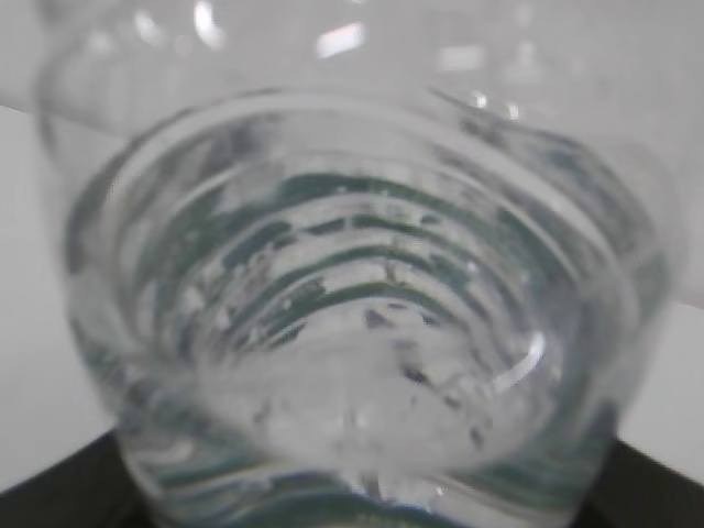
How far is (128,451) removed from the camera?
3.02 inches

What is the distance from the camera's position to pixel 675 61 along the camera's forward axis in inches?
13.46

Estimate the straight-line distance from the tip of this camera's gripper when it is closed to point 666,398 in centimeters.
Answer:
31.7

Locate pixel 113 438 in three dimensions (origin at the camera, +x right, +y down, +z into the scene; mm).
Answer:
(-35, 28, 79)

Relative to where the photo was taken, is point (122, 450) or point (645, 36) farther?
point (645, 36)

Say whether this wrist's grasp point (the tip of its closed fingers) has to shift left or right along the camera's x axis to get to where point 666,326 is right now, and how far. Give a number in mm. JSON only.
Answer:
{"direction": "right", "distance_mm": 234}

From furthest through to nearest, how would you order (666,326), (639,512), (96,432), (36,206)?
(36,206) → (666,326) → (96,432) → (639,512)

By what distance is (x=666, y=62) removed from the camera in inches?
13.55

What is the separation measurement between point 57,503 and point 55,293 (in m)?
0.389

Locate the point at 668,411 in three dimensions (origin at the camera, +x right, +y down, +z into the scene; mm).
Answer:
(199, 106, 345)

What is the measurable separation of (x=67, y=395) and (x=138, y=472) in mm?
308

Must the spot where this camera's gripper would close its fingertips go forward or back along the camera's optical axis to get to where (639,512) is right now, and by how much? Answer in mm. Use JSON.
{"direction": "back", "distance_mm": 63}

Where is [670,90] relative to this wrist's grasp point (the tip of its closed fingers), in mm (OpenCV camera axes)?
(205, -125, 231)

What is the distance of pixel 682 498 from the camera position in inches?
2.39

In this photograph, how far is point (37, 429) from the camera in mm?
315

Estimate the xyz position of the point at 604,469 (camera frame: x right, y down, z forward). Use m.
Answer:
(0.032, 0.029, 0.071)

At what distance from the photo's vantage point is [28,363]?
0.352 metres

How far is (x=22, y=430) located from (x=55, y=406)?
0.021m

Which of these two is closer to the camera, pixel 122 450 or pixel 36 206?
pixel 122 450

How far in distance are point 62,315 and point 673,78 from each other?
1.448ft

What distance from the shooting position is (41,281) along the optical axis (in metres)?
0.413

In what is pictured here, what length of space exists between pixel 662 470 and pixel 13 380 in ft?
1.234

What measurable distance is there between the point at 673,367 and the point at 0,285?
488 millimetres

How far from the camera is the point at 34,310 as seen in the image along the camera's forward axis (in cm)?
38.9

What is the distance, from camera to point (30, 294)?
402 millimetres

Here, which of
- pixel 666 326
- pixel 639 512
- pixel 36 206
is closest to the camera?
pixel 639 512
